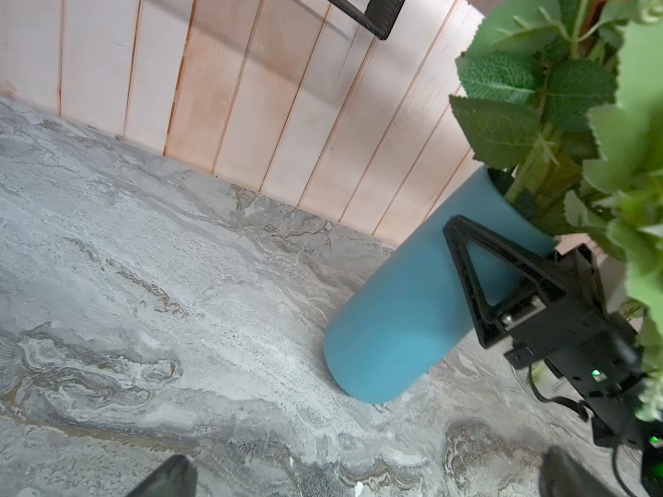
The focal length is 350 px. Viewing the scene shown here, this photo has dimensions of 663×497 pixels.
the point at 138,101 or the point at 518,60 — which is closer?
the point at 518,60

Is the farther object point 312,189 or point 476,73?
point 312,189

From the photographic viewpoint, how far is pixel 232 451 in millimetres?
269

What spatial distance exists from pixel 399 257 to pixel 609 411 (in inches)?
7.04

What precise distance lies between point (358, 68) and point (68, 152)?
1.171 ft

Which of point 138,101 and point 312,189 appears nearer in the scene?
point 138,101

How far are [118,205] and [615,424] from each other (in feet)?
1.573

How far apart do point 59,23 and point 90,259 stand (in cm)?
27.6

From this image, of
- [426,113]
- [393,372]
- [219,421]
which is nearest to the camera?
[219,421]

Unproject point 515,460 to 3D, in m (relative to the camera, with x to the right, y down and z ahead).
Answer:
(0.216, 0.233, 0.382)

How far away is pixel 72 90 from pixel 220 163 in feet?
0.590

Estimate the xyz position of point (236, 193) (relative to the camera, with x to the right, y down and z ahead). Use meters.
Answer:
(-0.129, -0.070, 0.507)

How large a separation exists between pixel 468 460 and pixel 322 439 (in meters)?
0.172

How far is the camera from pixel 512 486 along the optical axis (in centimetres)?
35.3

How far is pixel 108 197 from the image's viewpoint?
39.9cm

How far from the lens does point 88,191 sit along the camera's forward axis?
393 mm

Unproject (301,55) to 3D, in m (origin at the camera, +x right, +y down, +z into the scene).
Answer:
(-0.036, -0.233, 0.477)

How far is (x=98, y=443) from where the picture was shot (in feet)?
0.785

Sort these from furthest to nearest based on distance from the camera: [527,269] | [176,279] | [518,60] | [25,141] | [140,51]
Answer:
[140,51]
[25,141]
[176,279]
[527,269]
[518,60]

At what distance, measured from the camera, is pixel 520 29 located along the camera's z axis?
0.178 metres

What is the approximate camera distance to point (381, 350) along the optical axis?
0.980 ft

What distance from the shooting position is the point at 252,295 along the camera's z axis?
388 millimetres

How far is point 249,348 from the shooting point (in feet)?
1.113
